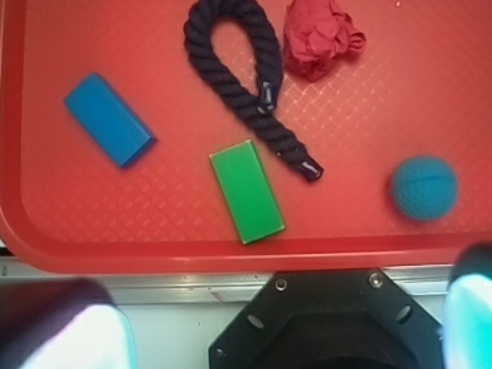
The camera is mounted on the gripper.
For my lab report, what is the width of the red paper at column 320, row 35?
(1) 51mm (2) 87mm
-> (1) 51mm
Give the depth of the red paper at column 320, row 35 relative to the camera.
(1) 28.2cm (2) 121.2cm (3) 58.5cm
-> (1) 28.2cm
